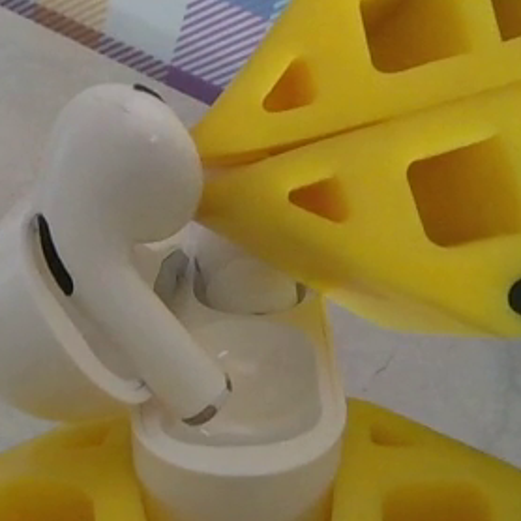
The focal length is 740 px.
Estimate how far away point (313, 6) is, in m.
0.077
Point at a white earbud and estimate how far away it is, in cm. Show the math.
Position in the image: (120, 186)
Edge pixels: (104, 84), (143, 380)
Size in the image = sqrt((143 - 104)^2 + (380 - 84)^2) = 299 px
Real size ≈ 2.7 cm
Depth = focal length * real size / size in the image = 740 * 2.7 / 299 = 6.7 cm
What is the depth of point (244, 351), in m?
0.076
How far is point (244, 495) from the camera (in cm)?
6.2
